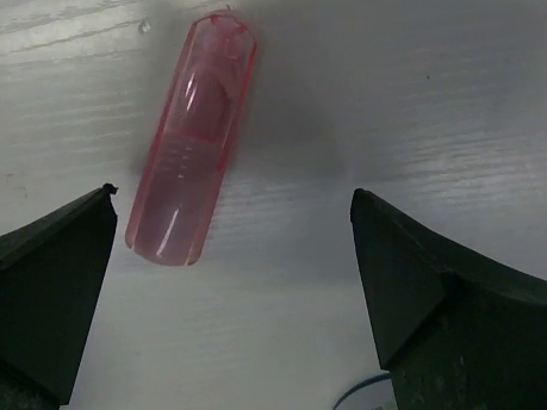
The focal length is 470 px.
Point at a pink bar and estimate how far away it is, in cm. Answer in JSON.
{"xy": [192, 144], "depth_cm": 14.9}
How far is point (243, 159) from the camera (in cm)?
15.9
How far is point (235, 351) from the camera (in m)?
0.19
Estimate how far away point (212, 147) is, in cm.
15.0
